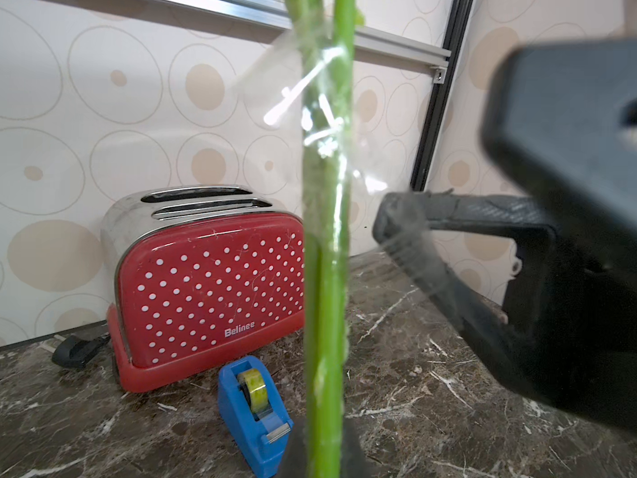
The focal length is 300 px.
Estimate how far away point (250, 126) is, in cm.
52.7
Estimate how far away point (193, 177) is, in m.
0.51
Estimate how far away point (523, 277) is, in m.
0.11
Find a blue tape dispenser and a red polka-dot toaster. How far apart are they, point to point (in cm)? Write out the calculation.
Blue tape dispenser: pixel (253, 412), depth ≈ 33.0 cm
Red polka-dot toaster: pixel (202, 248), depth ≈ 34.1 cm
Difference in the image plane ≈ 17.8 cm
Depth difference = 34.1 - 33.0 = 1.1 cm
Straight-line distance = √(difference in the image plane² + depth difference²) = √(17.8² + 1.1²) = 17.8 cm
